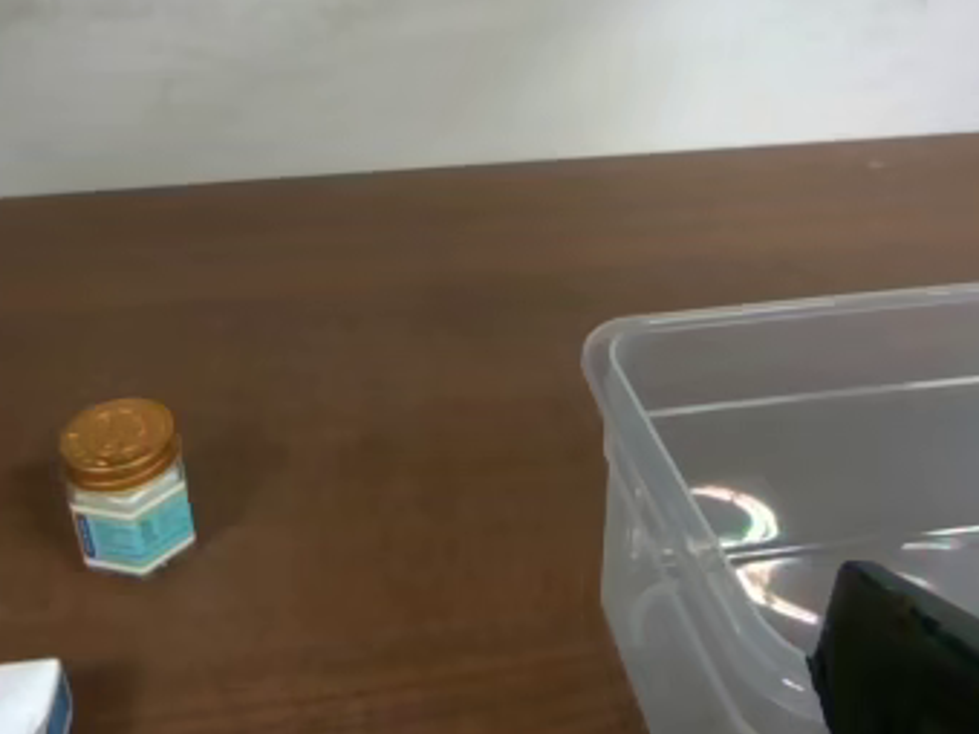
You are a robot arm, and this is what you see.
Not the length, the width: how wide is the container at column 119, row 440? About 3.7 cm.
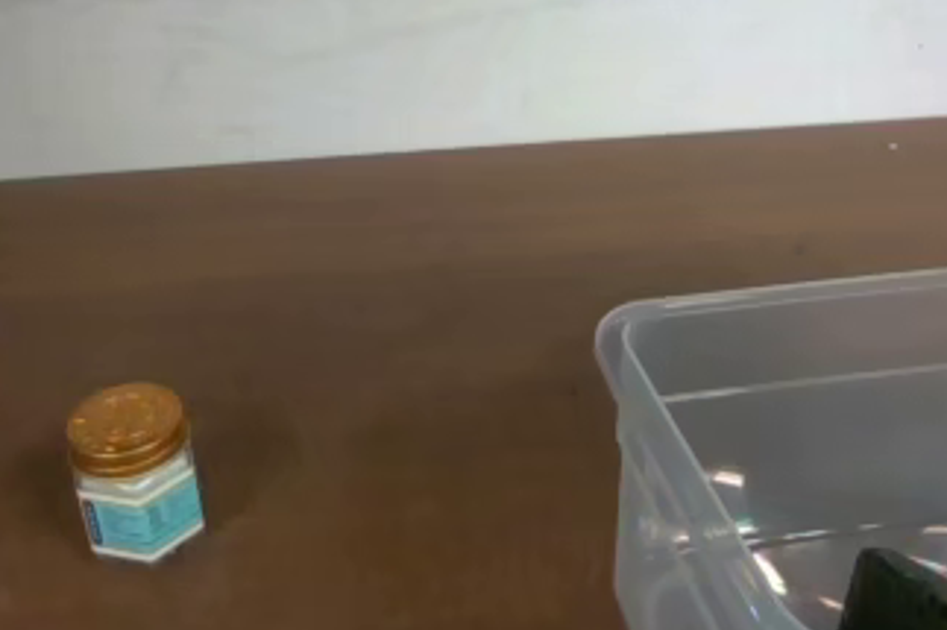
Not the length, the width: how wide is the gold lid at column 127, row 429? About 3.8 cm.
